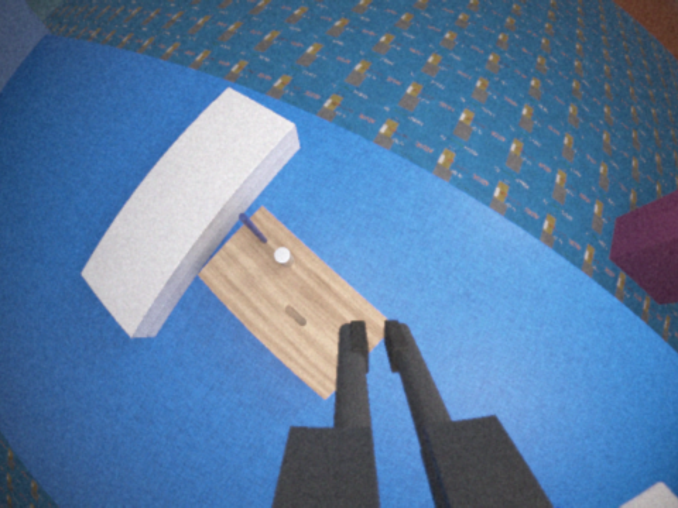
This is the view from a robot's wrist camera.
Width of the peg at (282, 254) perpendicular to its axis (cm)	1.1
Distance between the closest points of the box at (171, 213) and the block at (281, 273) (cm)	1.5
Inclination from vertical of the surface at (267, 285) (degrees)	90
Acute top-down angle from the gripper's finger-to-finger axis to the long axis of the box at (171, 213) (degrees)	54
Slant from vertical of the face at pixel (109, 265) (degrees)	90
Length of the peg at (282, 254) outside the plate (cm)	2.3
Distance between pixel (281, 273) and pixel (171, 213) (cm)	11.2
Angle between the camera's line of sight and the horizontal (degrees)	78
